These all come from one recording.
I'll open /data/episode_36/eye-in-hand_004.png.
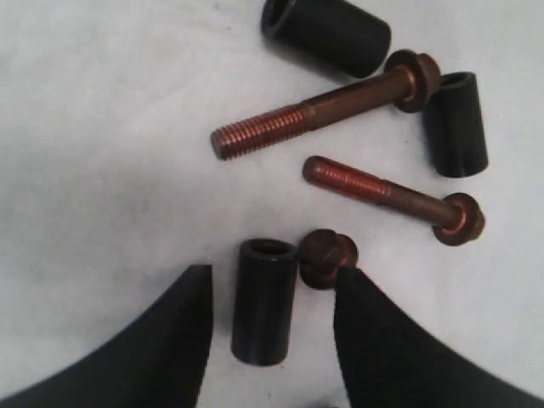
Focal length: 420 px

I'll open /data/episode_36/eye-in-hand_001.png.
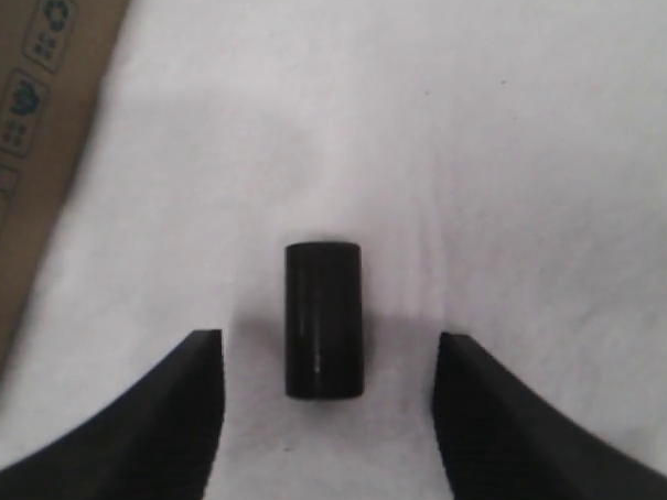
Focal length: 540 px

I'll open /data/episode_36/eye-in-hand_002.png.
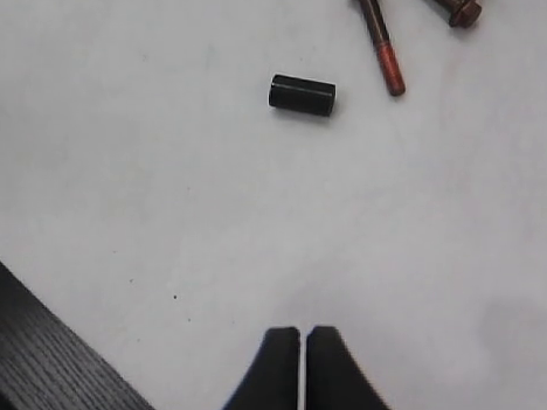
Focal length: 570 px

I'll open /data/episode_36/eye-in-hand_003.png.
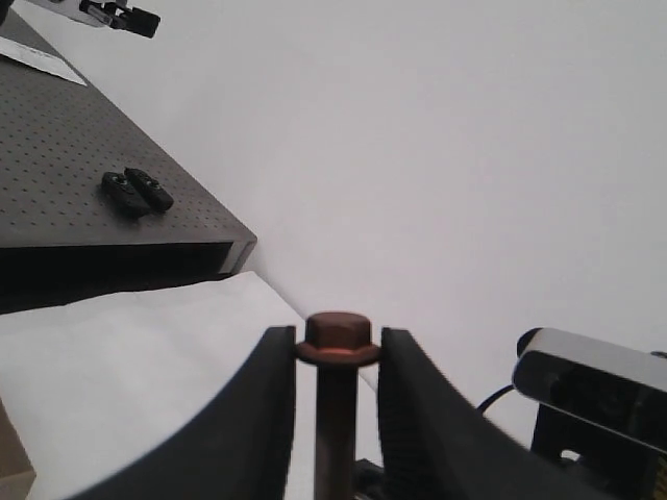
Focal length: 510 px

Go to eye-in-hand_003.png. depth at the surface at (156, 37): 967 millimetres
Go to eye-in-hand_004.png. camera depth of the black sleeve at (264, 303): 114 millimetres
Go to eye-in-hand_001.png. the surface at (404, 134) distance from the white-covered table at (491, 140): 19 millimetres
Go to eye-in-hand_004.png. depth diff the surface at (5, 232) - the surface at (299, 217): -32 millimetres
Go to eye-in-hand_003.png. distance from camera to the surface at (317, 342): 118 millimetres
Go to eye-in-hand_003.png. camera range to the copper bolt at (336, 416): 119 millimetres
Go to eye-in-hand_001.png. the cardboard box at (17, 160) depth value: 124 millimetres
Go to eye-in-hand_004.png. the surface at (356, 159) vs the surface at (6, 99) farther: The surface at (356, 159)
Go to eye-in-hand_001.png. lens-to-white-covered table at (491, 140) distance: 124 millimetres
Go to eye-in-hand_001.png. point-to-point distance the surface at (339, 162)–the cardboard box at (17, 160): 74 millimetres
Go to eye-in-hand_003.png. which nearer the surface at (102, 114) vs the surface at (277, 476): The surface at (277, 476)
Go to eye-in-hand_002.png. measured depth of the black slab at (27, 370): 302 millimetres
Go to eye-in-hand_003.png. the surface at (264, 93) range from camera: 860 millimetres
